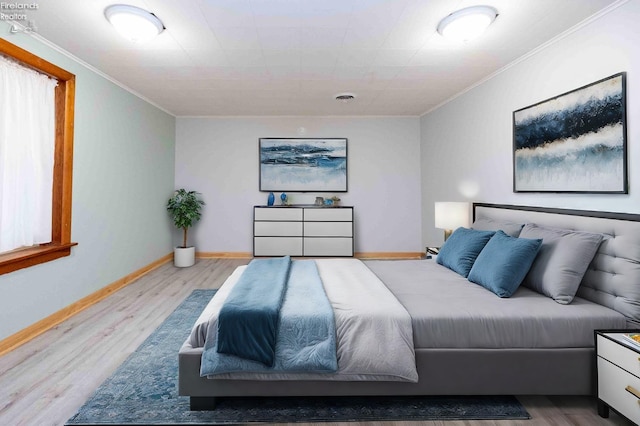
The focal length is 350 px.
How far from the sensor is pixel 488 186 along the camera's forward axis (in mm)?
3928

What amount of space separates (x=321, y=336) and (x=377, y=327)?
0.30 meters

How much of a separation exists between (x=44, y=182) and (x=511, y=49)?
4368mm

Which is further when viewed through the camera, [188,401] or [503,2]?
[503,2]

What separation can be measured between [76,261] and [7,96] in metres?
1.58

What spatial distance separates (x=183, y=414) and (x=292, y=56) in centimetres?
301

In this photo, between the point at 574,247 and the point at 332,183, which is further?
the point at 332,183

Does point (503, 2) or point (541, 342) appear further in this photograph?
point (503, 2)

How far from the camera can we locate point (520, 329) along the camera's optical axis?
1.89 m

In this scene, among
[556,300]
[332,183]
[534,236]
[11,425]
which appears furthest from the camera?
[332,183]

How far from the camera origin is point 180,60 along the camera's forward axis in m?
3.44

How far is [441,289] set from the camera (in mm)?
2383

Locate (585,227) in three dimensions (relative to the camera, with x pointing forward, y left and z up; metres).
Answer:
(2.45, -1.87, -0.10)

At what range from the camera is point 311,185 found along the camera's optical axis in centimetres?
605

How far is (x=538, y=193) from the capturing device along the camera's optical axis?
3.13 meters

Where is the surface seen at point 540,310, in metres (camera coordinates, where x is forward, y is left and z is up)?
(1.97, -1.24, -0.55)

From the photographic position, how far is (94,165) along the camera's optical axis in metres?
3.72

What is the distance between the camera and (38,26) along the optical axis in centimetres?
273

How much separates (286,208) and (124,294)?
8.75ft

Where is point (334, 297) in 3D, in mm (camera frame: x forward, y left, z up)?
(2186, -91, -530)

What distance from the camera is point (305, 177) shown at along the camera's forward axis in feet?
19.9

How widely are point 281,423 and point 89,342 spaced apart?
187 cm

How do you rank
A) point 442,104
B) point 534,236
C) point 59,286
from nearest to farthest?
point 534,236 → point 59,286 → point 442,104
